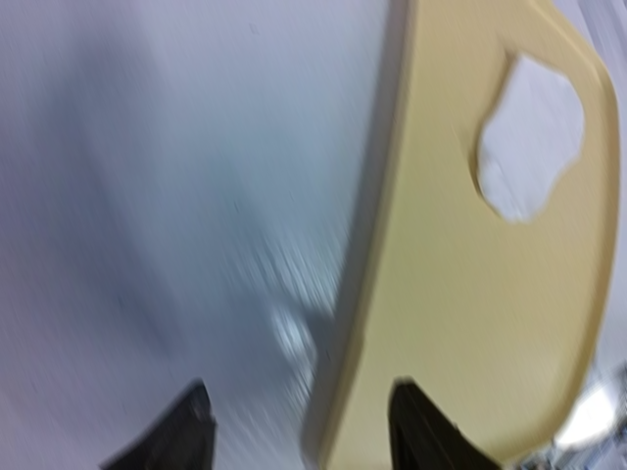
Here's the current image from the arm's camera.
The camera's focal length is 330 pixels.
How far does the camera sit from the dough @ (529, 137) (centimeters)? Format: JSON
{"value_cm": 14.6}

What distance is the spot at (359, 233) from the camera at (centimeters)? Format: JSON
{"value_cm": 12.0}

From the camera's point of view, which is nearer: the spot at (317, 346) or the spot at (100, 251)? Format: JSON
{"value": "spot at (100, 251)"}

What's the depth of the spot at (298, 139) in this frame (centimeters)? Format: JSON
{"value_cm": 11.1}

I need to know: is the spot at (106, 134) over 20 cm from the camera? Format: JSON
{"value": false}

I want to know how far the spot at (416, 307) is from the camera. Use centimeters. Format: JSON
{"value_cm": 12.8}

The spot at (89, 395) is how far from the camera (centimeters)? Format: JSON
{"value_cm": 9.2}

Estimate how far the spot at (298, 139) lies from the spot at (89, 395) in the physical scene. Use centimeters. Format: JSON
{"value_cm": 11.8}

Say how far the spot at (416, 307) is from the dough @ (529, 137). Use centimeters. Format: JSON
{"value_cm": 11.1}

